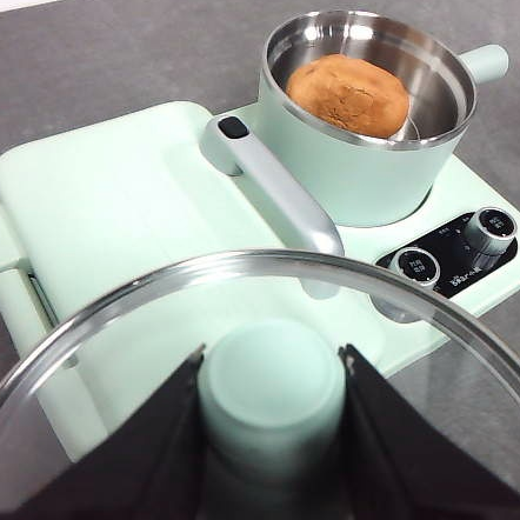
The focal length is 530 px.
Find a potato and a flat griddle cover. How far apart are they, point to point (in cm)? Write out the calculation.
Potato: pixel (348, 93), depth ≈ 38.0 cm
Flat griddle cover: pixel (122, 198), depth ≈ 35.1 cm
Difference in the image plane ≈ 17.1 cm
Depth difference = 38.0 - 35.1 = 2.9 cm
Total distance = √(difference in the image plane² + depth difference²) = √(17.1² + 2.9²) = 17.3 cm
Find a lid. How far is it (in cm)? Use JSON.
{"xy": [277, 427], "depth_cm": 9.6}
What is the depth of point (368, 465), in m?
0.086
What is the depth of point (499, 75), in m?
0.468
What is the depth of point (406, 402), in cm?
9.2
